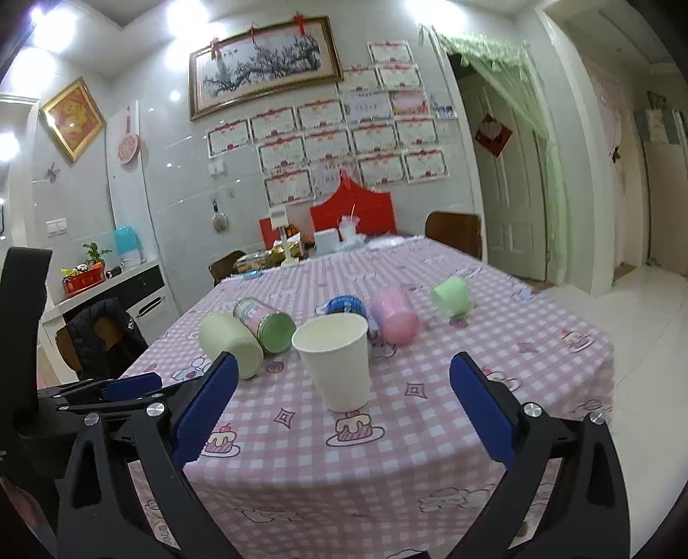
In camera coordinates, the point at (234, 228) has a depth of 4.8ft.
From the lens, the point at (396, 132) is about 4.5ft away.
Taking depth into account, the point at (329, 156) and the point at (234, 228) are 2.3ft apart.
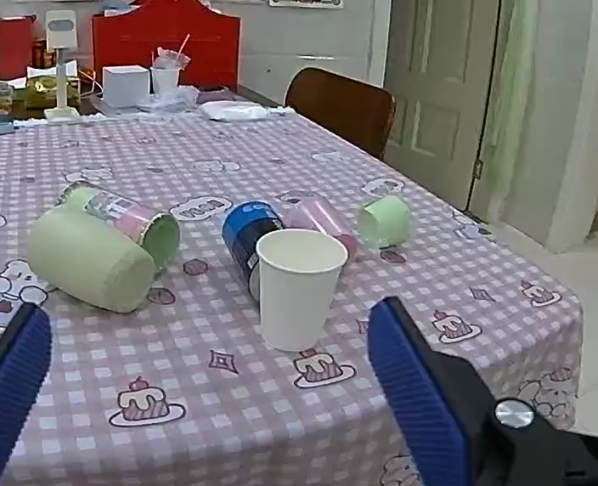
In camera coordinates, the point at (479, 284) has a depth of 1.9ft.
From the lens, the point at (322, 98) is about 4.4ft away.
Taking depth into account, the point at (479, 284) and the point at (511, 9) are 7.0ft apart.
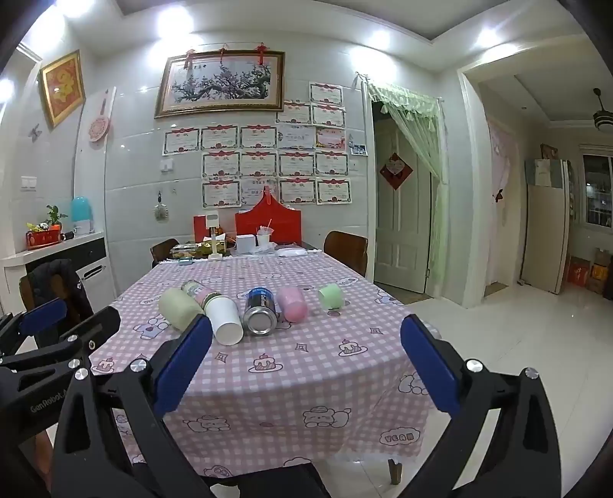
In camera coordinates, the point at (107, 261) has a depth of 4.4ft.
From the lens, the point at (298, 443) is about 1.1ft away.
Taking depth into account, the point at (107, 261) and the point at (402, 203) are 9.4ft apart.
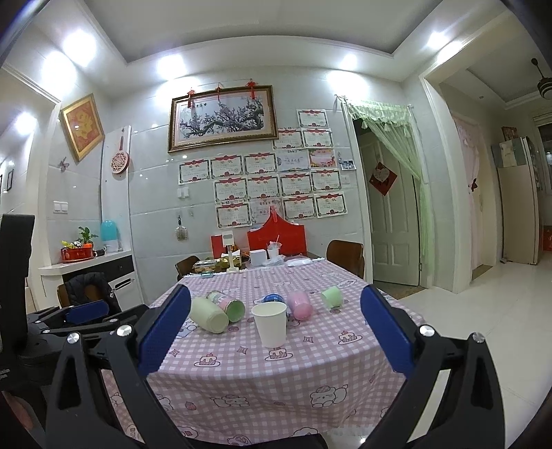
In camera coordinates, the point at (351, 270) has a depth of 3.6ft.
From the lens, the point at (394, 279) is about 7.8ft away.
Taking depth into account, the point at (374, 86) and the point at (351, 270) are 6.9ft apart.
